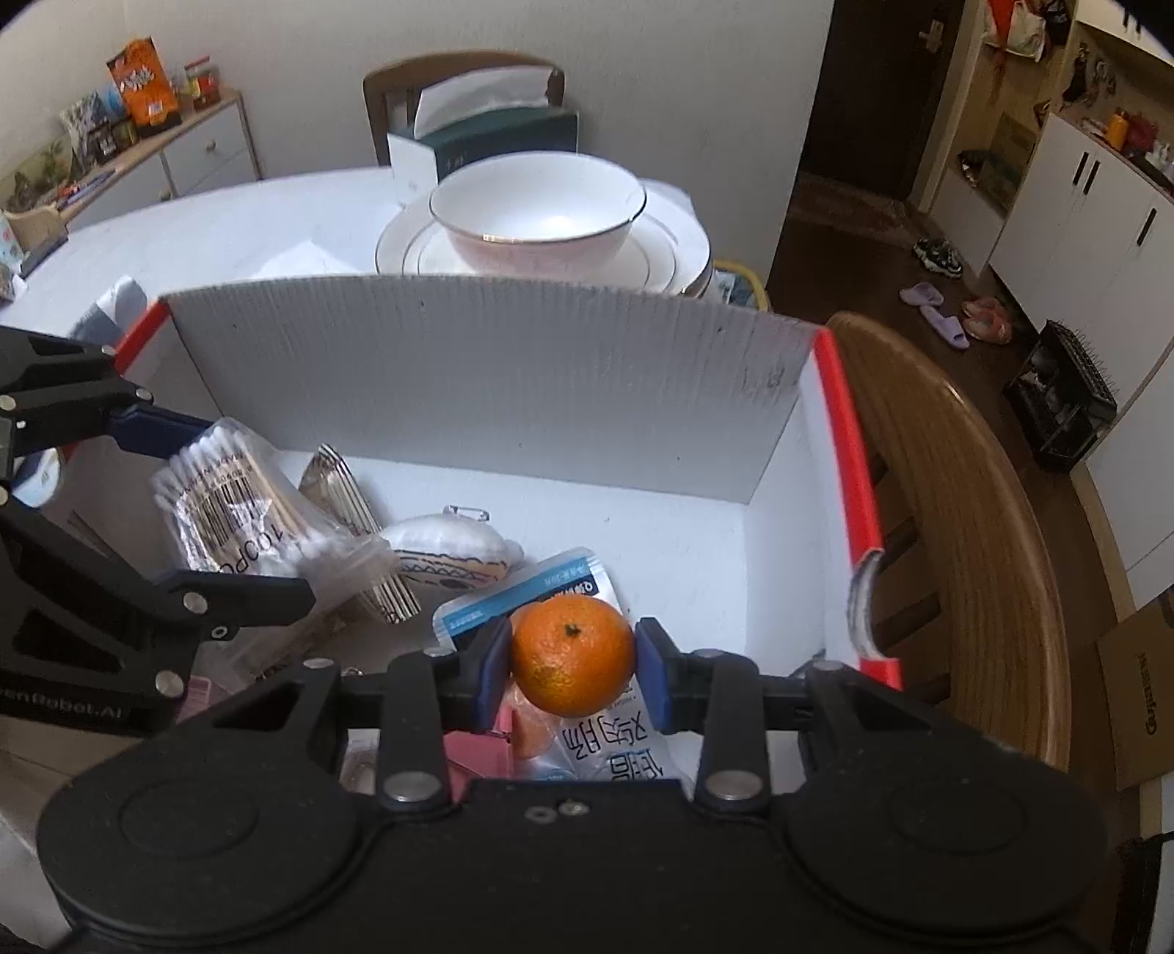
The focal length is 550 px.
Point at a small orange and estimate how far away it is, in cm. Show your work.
Position in the image: (572, 657)
Opposite edges: (573, 594), (573, 717)
Span in the image = 717 − 594 = 123 px
Actual span ≈ 3.1 cm
Distance from the camera = focal length × actual span ÷ span in the image = 550 × 3.1 ÷ 123 = 13.9 cm
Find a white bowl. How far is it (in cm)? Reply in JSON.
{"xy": [519, 213], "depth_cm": 29.1}
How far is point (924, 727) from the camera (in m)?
0.063
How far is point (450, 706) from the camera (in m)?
0.092
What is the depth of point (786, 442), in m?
0.202
